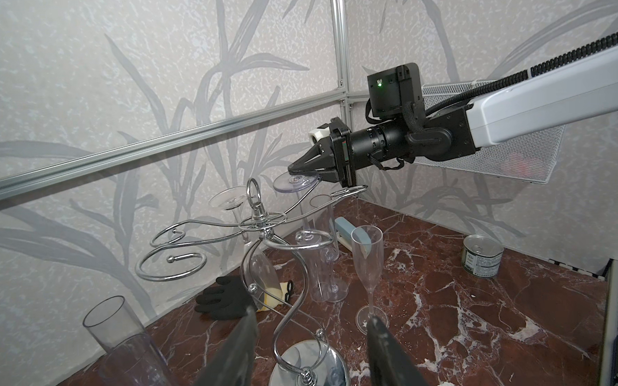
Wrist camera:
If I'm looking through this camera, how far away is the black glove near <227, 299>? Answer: 22.6 in.
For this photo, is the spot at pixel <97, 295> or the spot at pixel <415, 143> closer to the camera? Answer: The spot at pixel <415, 143> is the nearer one.
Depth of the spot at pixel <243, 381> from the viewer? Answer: 3.1 in.
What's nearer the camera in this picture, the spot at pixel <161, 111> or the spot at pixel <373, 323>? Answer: The spot at pixel <373, 323> is the nearer one.
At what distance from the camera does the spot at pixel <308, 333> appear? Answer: Somewhere near 19.4 in.
